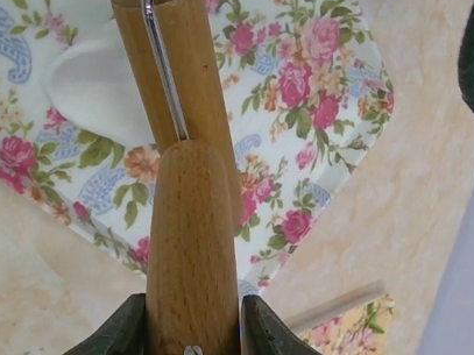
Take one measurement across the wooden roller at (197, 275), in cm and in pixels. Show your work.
Real size ≈ 2.3 cm
Edge pixels: (148, 275), (235, 275)
Apparent size = 235 − 148 = 87 px
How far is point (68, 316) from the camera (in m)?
0.291
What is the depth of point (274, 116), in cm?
32.6
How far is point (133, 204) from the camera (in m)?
0.286
